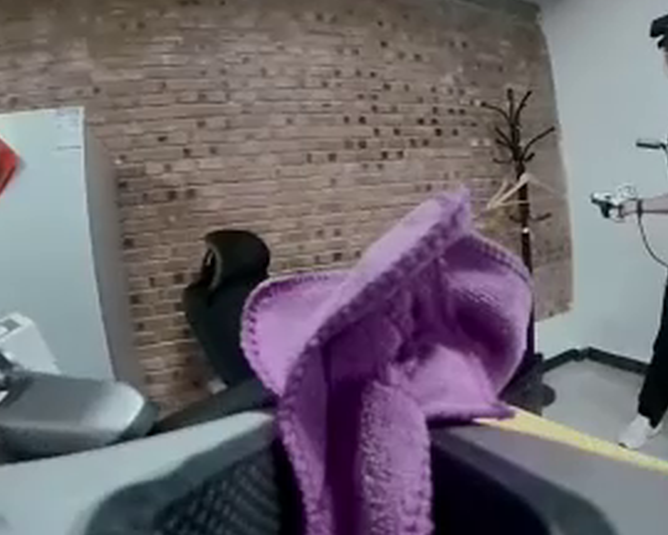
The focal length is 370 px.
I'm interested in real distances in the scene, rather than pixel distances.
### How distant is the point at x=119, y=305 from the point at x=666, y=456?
2.29 meters

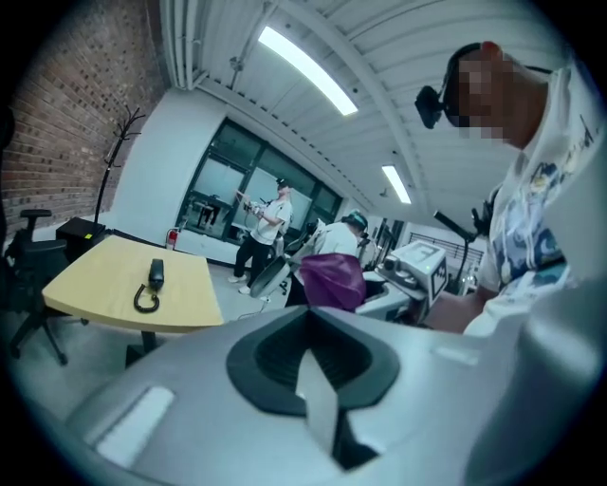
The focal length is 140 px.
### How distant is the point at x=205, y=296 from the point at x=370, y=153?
2.86 meters

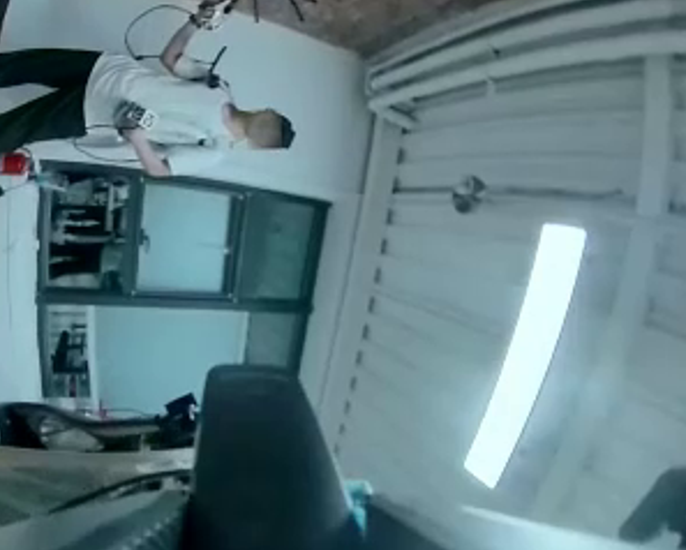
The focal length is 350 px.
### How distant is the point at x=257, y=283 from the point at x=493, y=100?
2.11 meters

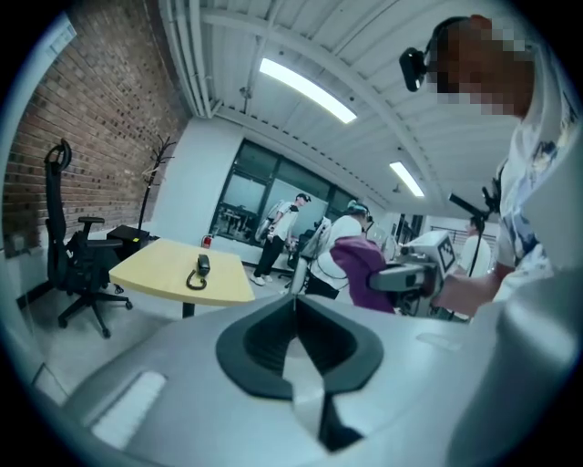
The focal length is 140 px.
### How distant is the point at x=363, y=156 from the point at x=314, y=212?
1.78 meters

